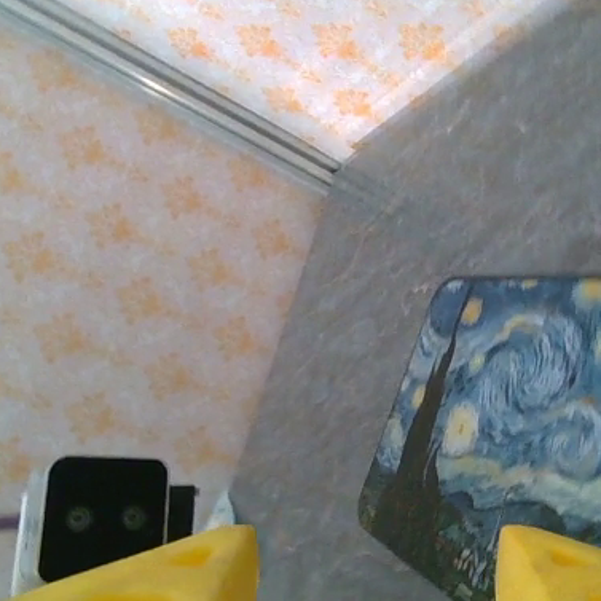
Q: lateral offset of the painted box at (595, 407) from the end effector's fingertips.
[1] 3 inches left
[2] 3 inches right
[2]
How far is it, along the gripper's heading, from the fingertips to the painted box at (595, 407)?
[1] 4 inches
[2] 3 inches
[1]
